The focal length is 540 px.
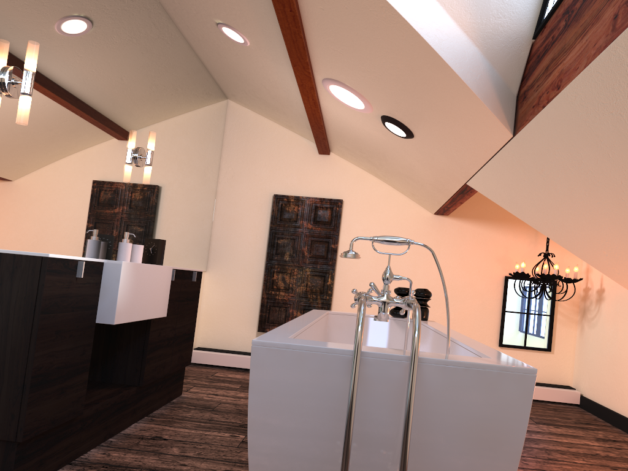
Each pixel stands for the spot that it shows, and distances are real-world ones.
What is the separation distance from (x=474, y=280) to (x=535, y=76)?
2.93m

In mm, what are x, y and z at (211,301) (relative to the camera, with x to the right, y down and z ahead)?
(-963, 414, 5092)

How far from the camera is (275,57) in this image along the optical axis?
11.1ft

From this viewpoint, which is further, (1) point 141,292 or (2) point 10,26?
(1) point 141,292

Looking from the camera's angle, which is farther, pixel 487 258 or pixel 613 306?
pixel 487 258

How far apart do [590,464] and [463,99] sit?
207cm

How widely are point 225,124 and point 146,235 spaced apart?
6.54ft

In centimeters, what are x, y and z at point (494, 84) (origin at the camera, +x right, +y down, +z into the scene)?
(78, -74, 234)

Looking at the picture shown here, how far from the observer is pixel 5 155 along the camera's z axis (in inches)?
84.6

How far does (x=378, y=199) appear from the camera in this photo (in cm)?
503

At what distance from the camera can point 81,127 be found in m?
2.68

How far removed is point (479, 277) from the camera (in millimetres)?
4899

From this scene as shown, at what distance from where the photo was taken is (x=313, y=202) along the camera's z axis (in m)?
5.01

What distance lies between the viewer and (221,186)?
5163mm

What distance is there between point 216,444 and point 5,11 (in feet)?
6.83

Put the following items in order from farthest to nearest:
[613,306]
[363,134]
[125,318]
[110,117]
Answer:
[613,306]
[363,134]
[110,117]
[125,318]

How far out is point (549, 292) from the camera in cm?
436

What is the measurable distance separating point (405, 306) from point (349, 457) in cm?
53

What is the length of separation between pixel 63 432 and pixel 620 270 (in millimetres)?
2340

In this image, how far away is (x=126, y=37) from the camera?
308cm

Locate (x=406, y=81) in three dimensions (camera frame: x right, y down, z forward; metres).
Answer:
(0.44, -0.84, 2.60)

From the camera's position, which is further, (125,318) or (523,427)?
(125,318)

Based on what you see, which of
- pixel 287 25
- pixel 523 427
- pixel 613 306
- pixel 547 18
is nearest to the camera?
pixel 523 427
